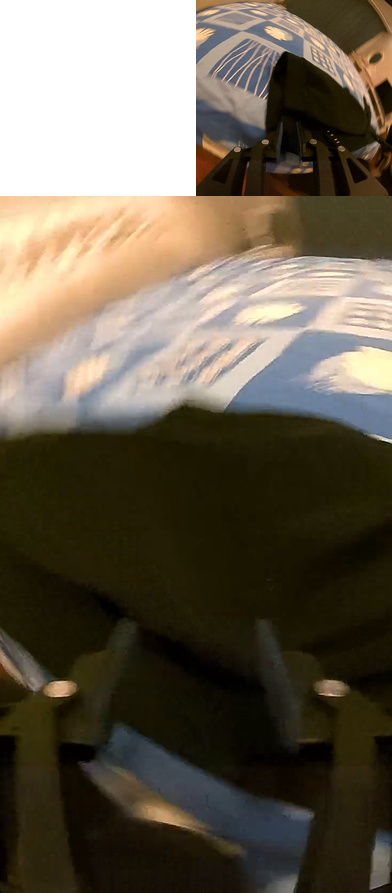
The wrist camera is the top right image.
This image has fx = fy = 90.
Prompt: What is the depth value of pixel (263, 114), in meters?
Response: About 0.142 m

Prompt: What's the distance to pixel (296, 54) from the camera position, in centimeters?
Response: About 30.6 cm

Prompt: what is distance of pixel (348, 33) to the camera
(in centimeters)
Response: About 213.7 cm

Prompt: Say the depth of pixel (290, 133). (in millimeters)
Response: About 137 mm

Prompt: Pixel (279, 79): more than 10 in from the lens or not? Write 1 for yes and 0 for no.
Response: 0

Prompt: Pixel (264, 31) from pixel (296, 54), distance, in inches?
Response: About 6.2 in

